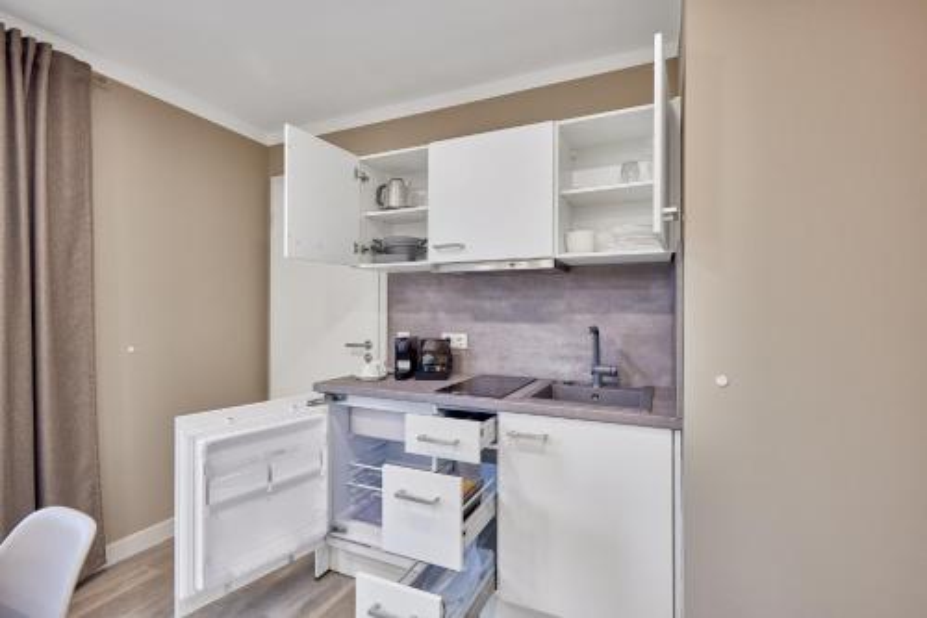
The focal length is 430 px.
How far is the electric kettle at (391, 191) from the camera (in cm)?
228.5
